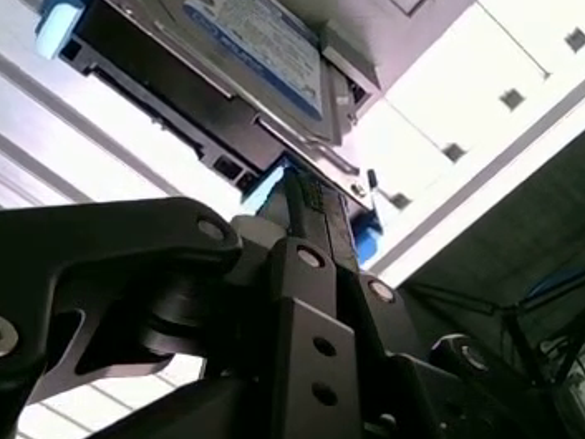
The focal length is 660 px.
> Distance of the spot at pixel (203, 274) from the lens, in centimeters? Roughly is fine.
11 cm
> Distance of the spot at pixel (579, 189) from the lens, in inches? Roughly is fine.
50 in
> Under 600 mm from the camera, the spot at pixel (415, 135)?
Yep
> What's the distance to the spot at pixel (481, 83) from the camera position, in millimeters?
343 mm
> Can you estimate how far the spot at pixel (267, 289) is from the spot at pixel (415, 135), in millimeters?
261 mm
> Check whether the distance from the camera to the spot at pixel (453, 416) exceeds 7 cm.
Yep
